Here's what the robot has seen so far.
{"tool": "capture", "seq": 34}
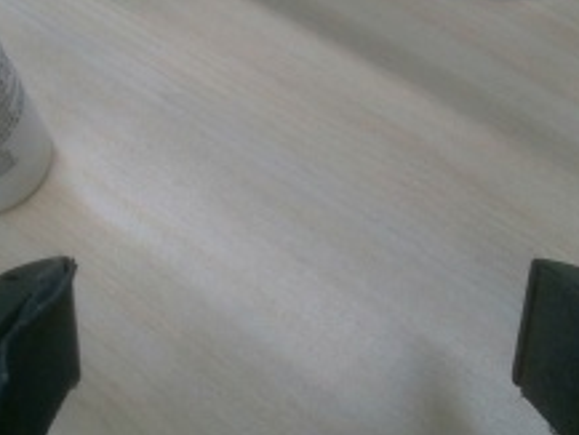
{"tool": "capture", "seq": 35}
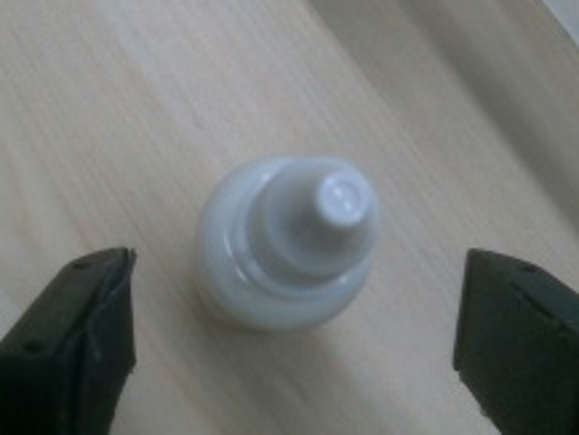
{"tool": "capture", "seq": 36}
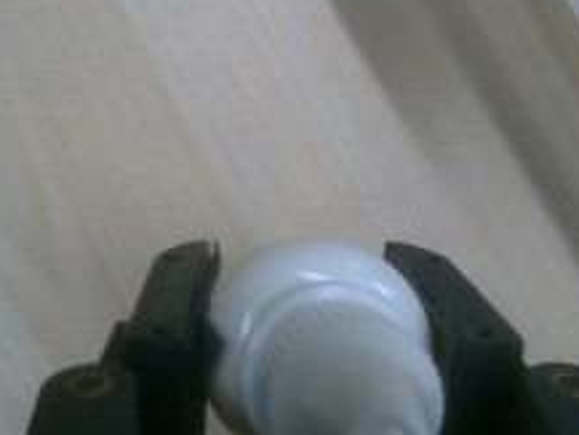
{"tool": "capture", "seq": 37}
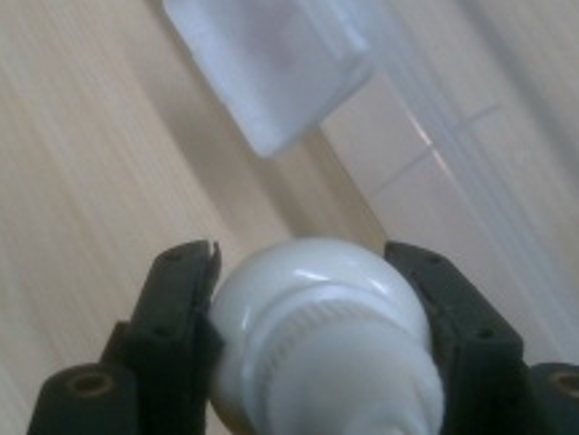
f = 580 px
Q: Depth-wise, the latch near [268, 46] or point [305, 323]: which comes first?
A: point [305, 323]
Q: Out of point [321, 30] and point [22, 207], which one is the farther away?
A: point [22, 207]
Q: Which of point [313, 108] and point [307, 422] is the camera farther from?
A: point [313, 108]
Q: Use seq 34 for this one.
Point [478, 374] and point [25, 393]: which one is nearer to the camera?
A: point [25, 393]
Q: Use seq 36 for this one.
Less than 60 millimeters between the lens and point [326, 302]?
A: no
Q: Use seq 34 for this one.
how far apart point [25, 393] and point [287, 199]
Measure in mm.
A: 78
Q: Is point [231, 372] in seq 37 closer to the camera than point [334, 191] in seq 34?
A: yes
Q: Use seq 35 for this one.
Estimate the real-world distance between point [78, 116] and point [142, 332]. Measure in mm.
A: 57
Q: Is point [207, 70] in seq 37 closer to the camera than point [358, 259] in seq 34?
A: no
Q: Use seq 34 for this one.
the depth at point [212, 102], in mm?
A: 146
